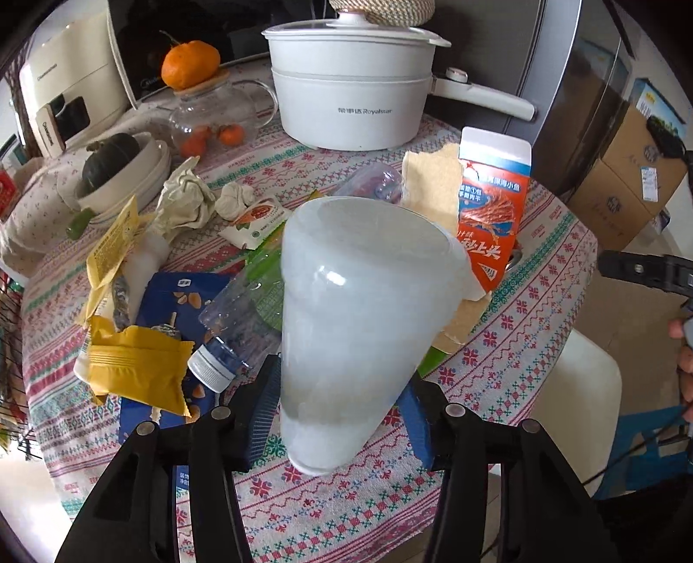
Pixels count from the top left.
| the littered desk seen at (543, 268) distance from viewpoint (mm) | 258 |
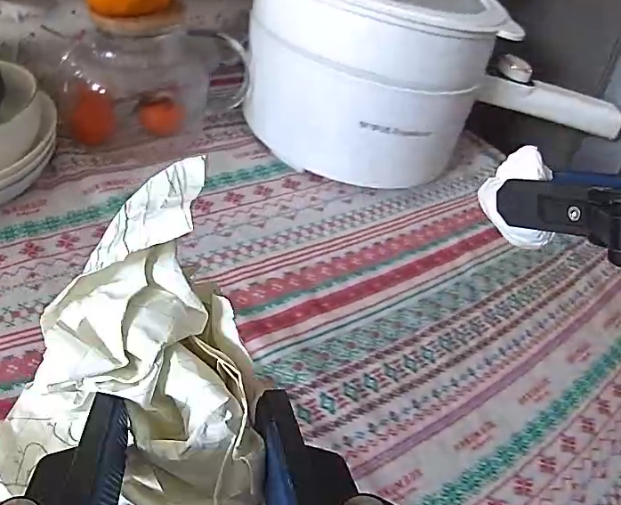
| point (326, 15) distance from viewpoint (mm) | 389 |
